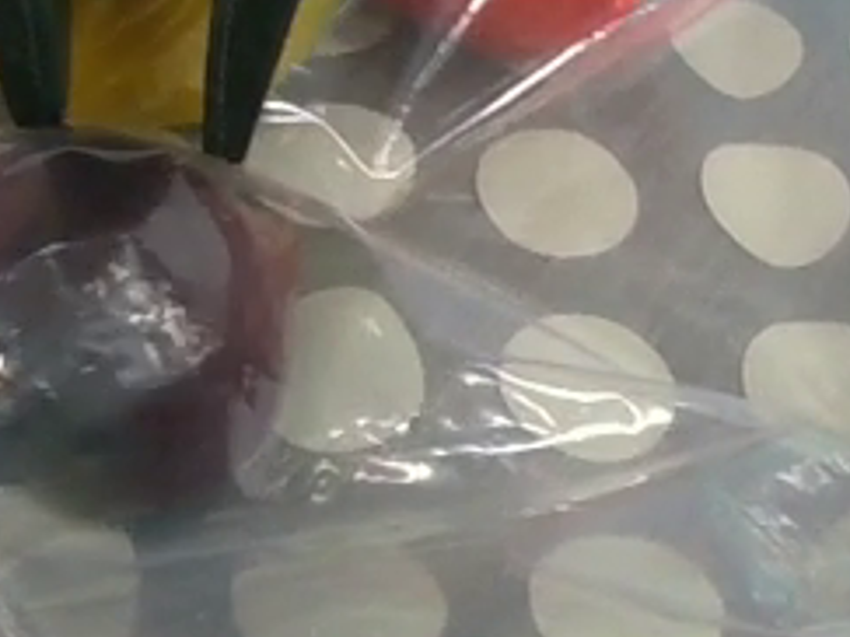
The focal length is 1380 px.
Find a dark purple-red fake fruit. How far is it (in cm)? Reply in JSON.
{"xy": [85, 295], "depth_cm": 18.5}
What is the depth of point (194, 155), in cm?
19.7
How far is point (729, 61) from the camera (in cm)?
27.1
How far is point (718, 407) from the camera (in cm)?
23.0
